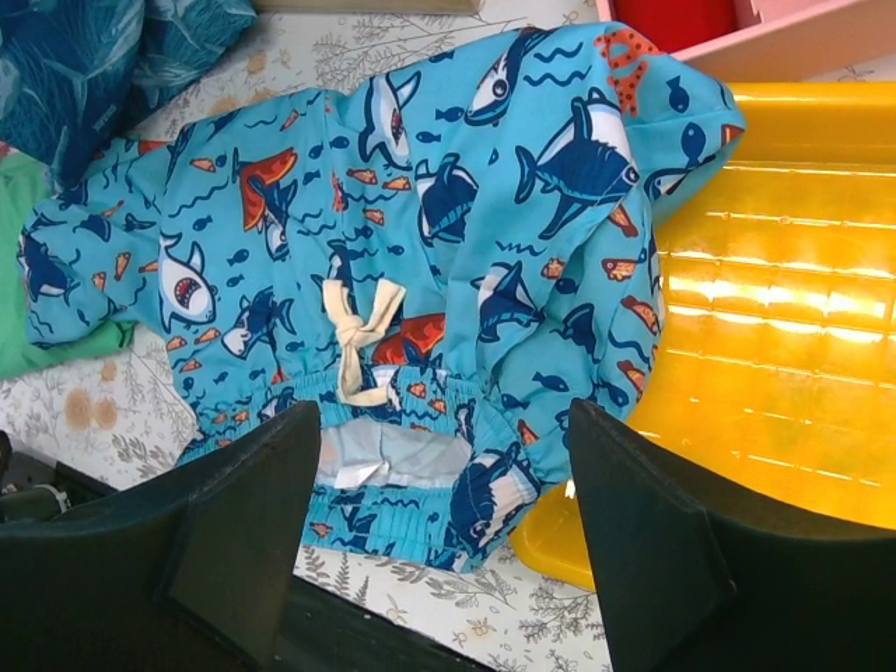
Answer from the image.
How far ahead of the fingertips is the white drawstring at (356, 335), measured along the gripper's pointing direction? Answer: Approx. 150 millimeters.
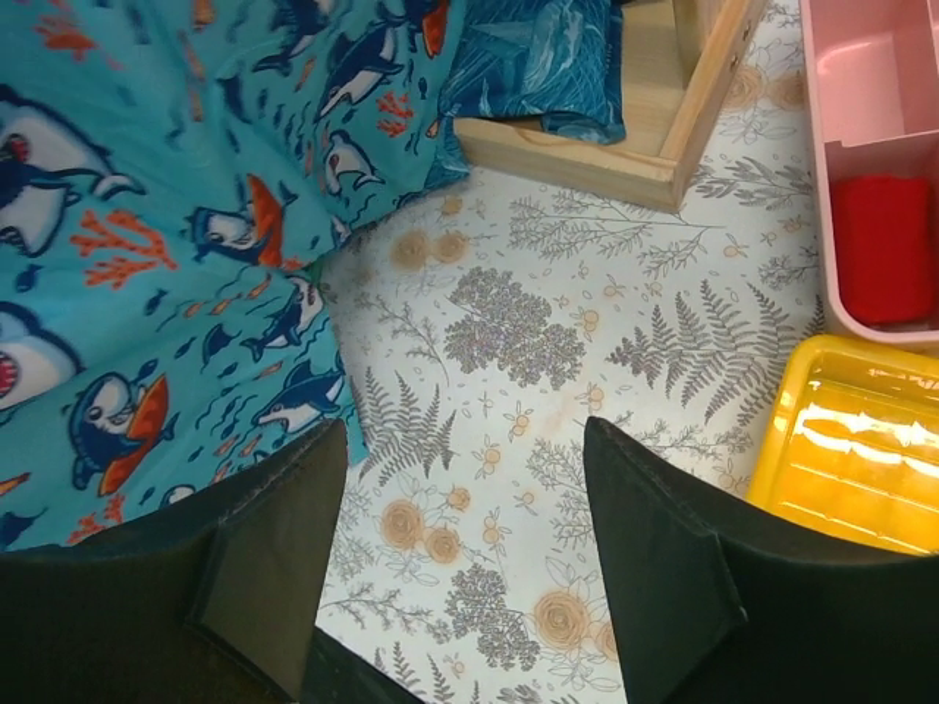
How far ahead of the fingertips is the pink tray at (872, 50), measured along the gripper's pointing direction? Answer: Approx. 326 millimeters.
